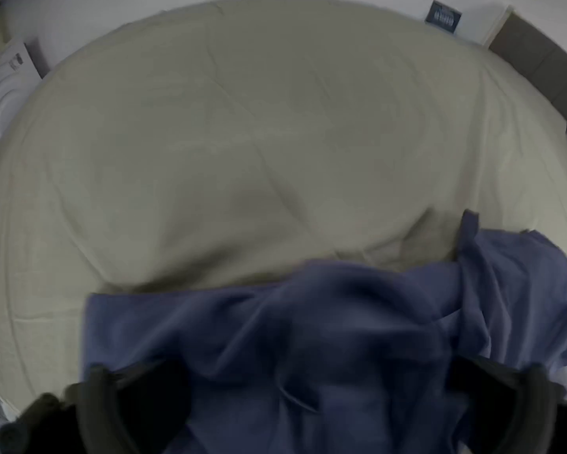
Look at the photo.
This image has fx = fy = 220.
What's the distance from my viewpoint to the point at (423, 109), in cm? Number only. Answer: 19.6
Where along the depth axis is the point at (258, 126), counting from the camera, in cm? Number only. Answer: 16.8
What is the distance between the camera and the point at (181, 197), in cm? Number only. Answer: 14.2
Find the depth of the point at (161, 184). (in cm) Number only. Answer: 14.7
